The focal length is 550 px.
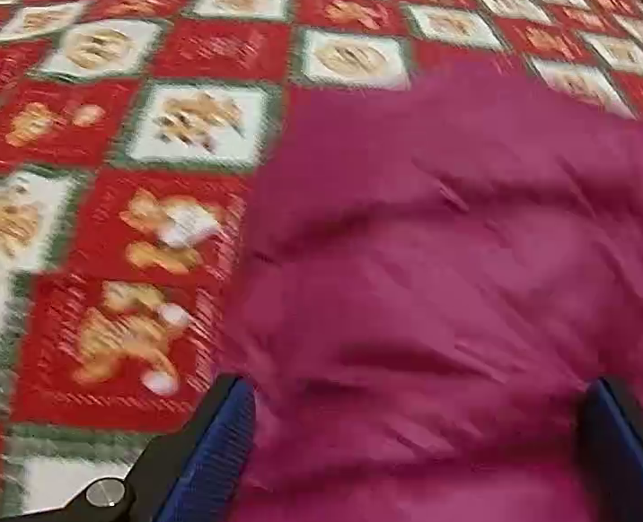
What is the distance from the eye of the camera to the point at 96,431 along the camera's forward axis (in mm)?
182

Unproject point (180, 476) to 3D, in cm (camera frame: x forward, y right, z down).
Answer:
(8.8, -2.5, 3.7)

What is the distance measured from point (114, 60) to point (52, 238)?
18.4 cm

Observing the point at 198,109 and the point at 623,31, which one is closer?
the point at 198,109

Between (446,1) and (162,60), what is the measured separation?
320mm

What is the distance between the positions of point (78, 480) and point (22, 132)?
0.741ft

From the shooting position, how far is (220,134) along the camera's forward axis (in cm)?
31.6

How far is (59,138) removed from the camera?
301 mm

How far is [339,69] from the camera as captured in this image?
38.9 centimetres

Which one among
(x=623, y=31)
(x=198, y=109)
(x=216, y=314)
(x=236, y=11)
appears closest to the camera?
(x=216, y=314)

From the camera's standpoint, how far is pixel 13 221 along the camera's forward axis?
0.25m

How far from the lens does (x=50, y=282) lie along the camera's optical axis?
0.23 m

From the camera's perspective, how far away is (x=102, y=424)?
7.26 inches

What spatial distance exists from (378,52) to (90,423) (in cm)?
34.6

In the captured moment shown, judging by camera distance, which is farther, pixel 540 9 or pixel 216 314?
pixel 540 9

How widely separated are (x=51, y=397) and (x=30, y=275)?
6.5 centimetres

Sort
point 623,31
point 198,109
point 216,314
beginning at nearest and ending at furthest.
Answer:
point 216,314
point 198,109
point 623,31

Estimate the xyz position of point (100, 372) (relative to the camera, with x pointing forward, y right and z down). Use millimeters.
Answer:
(200, -86, 43)

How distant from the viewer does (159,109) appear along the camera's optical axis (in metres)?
0.33

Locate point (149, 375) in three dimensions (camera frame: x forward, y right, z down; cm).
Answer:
(20.2, -6.6, 4.3)

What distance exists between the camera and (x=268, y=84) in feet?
1.19
